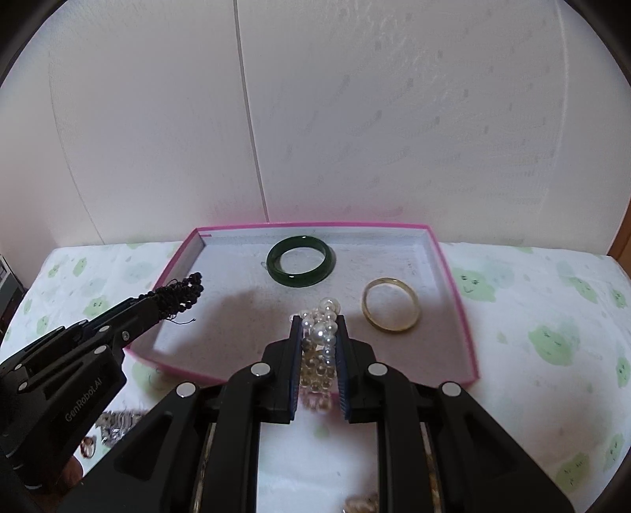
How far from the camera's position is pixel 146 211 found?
303 millimetres

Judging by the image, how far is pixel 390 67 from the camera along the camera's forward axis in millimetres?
164

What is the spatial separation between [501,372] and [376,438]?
0.125 metres

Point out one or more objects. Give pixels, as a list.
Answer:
- pearl strand (322, 324)

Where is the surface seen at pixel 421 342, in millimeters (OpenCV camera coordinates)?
(91, 67, 187)

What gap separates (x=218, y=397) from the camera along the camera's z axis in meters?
0.068

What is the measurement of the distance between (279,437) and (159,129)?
342mm

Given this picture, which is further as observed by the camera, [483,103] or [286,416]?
[483,103]

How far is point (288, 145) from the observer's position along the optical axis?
9.23 inches

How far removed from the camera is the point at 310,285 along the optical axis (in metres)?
0.244

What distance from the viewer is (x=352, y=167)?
0.800 feet

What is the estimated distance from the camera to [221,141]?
0.765ft

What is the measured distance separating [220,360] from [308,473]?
0.118 meters

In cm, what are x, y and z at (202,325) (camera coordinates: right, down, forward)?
(-11.1, 5.9, 21.6)

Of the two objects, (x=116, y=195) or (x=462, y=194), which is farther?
(x=116, y=195)

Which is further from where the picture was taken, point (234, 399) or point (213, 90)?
point (213, 90)

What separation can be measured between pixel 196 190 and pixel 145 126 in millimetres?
119

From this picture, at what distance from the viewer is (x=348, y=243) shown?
11.18 inches
